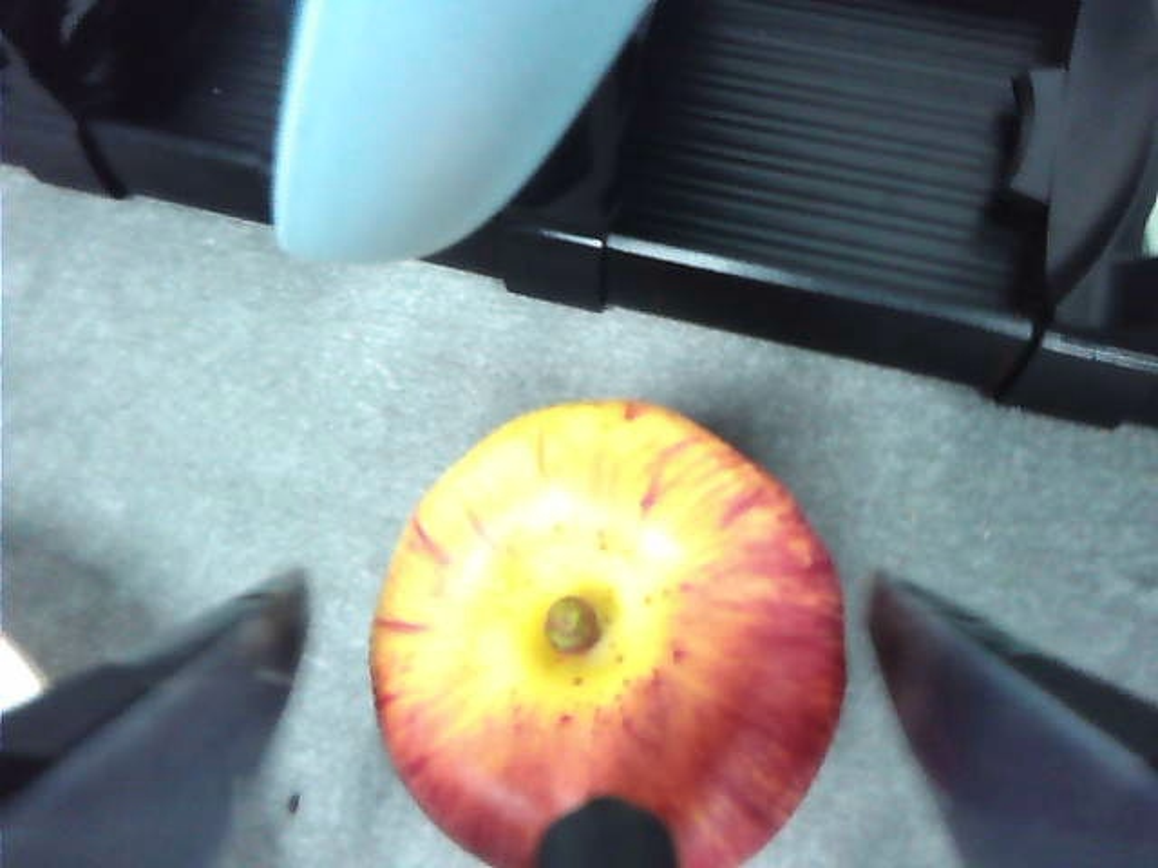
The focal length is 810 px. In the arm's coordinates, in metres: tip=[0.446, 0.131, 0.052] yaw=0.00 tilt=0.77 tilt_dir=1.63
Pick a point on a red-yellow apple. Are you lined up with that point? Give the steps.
Red-yellow apple: pixel (607, 622)
Where the gripper would land if lowered straight down: (592, 588)
Offset right in the image ≈ 0.003 m
Offset up in the image ≈ -0.010 m
Image right, in the arm's axes = (cos(yaw), sin(yaw)) = (cos(0.00), sin(0.00)) = (1.000, 0.000)
Image up, in the arm's axes = (-sin(yaw), cos(yaw)) = (0.000, 1.000)
Move = offset right × image right + offset up × image up = 0.003 × (1.000, 0.000) + (-0.010) × (0.000, 1.000) = (0.003, -0.010) m
Goal = tip + move = (0.446, 0.131) + (0.003, -0.010) = (0.449, 0.121) m
Distance to move = √(0.003² + (-0.010)²) = 0.010 m
Lined up (within 0.02 m)? 0.010 < 0.02, so yes
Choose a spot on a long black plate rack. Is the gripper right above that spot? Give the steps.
Long black plate rack: pixel (815, 199)
Where the gripper would land if lowered straight down: (592, 588)
Offset right in the image ≈ 0.049 m
Offset up in the image ≈ 0.094 m
Image right, in the arm's axes = (cos(yaw), sin(yaw)) = (cos(0.00), sin(0.00)) = (1.000, 0.000)
Image up, in the arm's axes = (-sin(yaw), cos(yaw)) = (0.000, 1.000)
Move = offset right × image right + offset up × image up = 0.049 × (1.000, 0.000) + 0.094 × (0.000, 1.000) = (0.049, 0.094) m
Goal = tip + move = (0.446, 0.131) + (0.049, 0.094) = (0.495, 0.225) m
Distance to move = √(0.049² + 0.094²) = 0.106 m
Lined up (within 0.02 m)? 0.106 ≥ 0.02, so no
